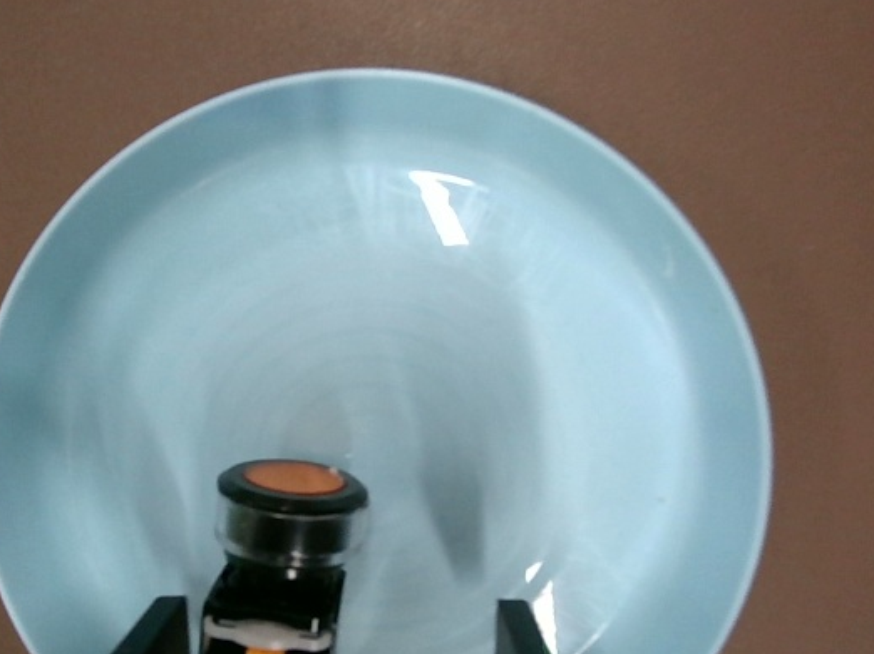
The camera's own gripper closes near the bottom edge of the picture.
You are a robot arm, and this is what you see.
the blue plate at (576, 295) distance from fingertips (metres): 0.11
